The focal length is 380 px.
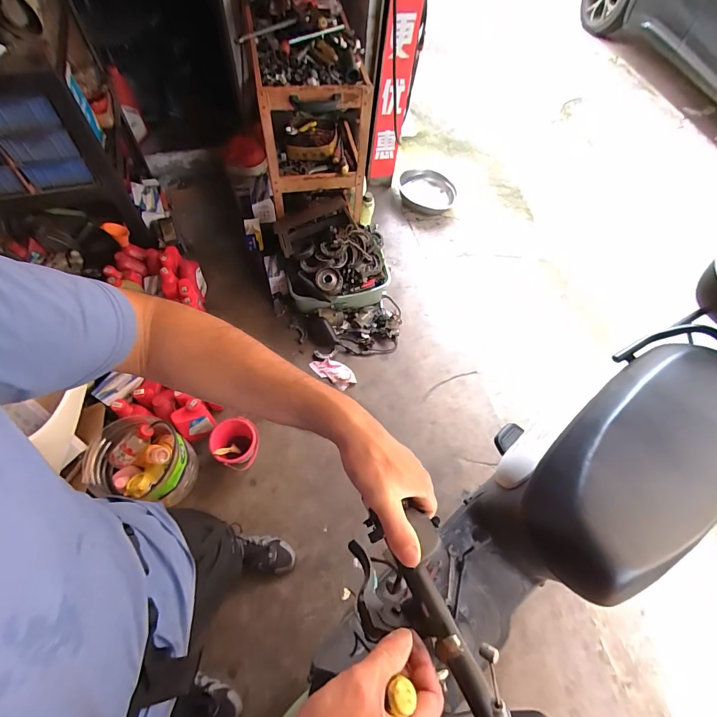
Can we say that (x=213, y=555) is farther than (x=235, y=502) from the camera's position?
No

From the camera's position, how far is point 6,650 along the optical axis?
0.201 metres

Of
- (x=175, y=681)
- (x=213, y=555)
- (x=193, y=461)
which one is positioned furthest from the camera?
(x=193, y=461)

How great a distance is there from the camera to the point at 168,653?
36.2 centimetres

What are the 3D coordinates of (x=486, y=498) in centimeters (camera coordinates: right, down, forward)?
(34.6, 37.9, 101.9)

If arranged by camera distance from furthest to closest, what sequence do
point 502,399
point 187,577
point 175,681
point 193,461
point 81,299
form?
1. point 502,399
2. point 193,461
3. point 187,577
4. point 175,681
5. point 81,299

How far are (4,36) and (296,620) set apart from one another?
181.2cm

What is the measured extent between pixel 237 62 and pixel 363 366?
4.874ft

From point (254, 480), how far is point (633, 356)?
1.247 m

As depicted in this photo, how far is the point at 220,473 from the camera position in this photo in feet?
4.573

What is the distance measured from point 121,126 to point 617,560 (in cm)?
239.4

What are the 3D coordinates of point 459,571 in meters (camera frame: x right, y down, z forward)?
(0.270, 0.568, 1.004)

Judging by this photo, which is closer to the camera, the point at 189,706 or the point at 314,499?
the point at 189,706

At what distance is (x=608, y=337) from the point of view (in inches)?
85.08

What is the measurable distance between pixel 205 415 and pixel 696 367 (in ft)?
4.593

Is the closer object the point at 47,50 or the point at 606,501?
the point at 606,501

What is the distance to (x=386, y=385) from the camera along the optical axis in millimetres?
1594

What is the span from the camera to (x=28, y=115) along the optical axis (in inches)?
44.37

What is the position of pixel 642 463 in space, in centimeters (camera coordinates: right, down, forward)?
(59.4, 22.0, 78.8)

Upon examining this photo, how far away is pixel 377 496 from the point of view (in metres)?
0.327

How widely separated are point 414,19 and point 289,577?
2210mm

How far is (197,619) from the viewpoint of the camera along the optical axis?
0.548 metres

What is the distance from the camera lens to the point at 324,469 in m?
1.469
